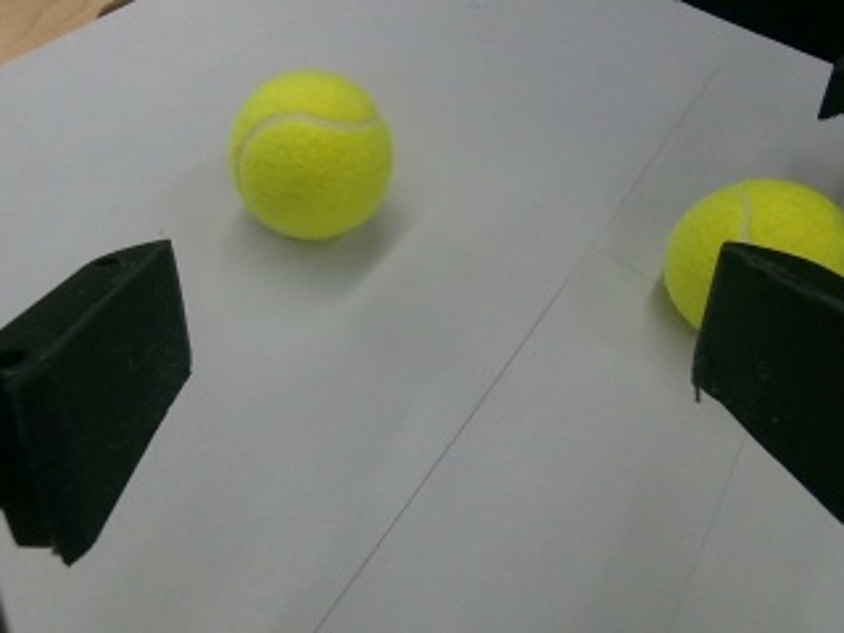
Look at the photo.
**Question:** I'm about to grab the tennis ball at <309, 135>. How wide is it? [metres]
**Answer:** Somewhere near 0.062 m.

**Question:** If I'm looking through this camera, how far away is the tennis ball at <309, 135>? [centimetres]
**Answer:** I'd say 20.5 cm.

